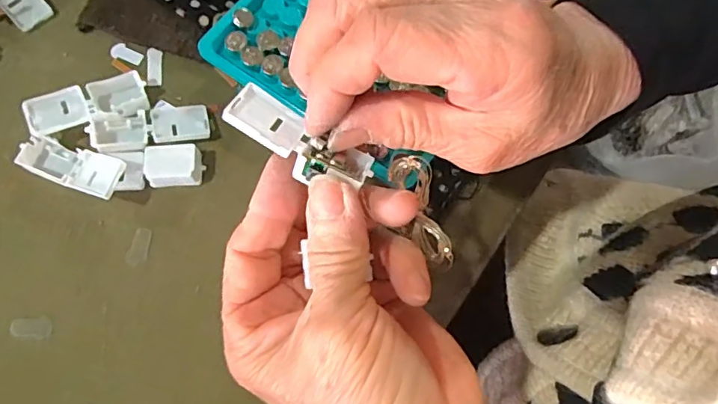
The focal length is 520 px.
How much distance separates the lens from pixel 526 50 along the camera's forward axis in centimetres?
15.2

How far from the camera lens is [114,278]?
0.245 meters

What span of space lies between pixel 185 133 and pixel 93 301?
0.091m

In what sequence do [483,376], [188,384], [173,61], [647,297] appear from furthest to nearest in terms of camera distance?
[483,376] → [173,61] → [188,384] → [647,297]

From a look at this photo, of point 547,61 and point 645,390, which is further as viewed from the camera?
point 645,390

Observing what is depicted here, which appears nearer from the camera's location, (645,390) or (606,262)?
(645,390)

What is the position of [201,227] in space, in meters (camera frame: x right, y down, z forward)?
(-0.077, 0.012, 0.256)

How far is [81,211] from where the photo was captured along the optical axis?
25.3 centimetres

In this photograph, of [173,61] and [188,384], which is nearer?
[188,384]

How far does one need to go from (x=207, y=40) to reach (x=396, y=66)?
149 millimetres

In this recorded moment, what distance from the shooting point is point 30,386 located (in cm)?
22.8

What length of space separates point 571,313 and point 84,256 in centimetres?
25.0

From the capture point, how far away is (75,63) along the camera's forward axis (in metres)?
0.277

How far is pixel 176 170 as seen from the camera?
0.250 m

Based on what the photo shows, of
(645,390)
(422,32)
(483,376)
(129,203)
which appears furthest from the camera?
(483,376)

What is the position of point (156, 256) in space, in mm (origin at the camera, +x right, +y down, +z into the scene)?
(-97, 26, 250)

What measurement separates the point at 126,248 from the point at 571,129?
0.204m

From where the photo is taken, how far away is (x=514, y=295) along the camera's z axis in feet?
1.020

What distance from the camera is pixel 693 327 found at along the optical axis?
187mm

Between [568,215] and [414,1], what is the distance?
9.99 inches

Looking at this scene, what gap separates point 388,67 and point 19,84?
0.726 feet

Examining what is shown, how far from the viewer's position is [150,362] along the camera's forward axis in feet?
0.769

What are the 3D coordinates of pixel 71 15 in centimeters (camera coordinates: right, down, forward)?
(-15.7, -10.2, 28.5)
